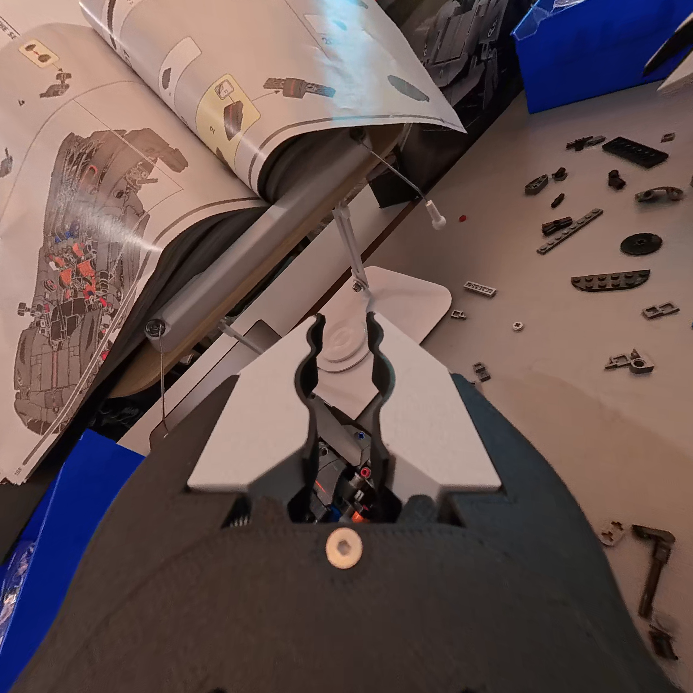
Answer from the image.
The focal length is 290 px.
### Checking: how far is the car at <339, 455> from my camera right now? Give it in centimetres. Roughly is fine. Digits only.
21

### Estimate the distance from the camera to point <370, 269>. Give it in centimetres. Roughly is fine. Digits only.
41

### Depth reading at point <649, 505>? Give it in centimetres. Roughly is fine. Digits only.
16

### What distance separates point <662, 165> from the camera? Give it in centimetres. Roughly is fine. Digits only.
27

### Need the closer of point <113, 369> and point <603, 134> to the camera.
point <113, 369>

### What's the distance to point <116, 33> from the camera position? Give it in centimetres. Roughly is fine. Digits only.
19

